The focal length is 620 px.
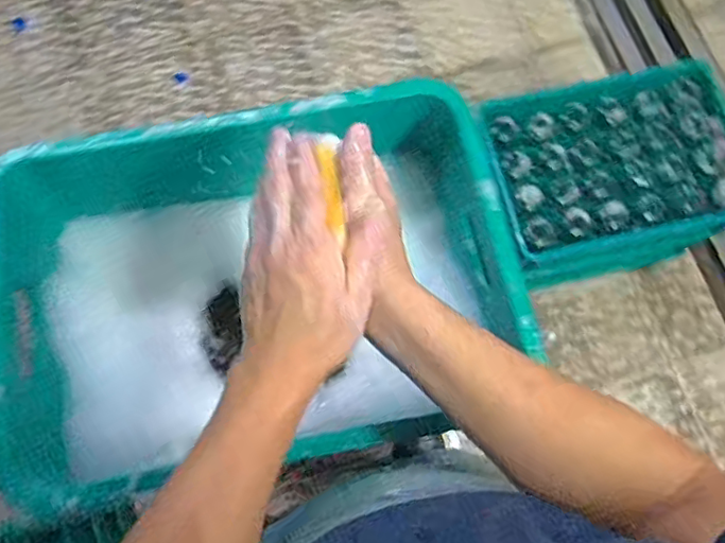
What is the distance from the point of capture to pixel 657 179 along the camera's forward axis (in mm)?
1250

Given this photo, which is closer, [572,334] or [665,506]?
[665,506]

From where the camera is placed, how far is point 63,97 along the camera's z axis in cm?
167.5

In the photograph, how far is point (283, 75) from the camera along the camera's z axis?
5.513 ft

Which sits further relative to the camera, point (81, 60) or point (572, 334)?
point (81, 60)

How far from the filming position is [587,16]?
1.79 metres

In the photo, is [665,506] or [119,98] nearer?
[665,506]

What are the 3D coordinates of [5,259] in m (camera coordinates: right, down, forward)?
(-0.369, -0.013, 0.610)

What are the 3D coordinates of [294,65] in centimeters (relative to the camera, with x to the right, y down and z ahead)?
(-19.1, -57.6, 170.5)

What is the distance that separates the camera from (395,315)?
438mm

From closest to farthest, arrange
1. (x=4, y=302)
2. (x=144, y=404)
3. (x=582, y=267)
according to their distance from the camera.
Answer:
1. (x=4, y=302)
2. (x=144, y=404)
3. (x=582, y=267)

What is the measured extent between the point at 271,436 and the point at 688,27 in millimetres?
1886

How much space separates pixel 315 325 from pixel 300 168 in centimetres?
11.1

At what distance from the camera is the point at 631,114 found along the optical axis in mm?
1284

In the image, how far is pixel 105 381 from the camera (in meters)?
0.68

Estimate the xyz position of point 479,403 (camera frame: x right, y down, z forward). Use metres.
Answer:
(0.079, 0.090, 0.431)

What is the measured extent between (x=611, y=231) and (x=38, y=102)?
1.50 meters

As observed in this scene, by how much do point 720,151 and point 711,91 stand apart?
0.13 metres

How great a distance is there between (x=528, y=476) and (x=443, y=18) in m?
1.58

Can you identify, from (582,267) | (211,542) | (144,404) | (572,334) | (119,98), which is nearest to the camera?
(211,542)

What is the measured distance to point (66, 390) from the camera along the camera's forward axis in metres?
0.64

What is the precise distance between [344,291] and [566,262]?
2.809 feet

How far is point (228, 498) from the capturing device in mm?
387
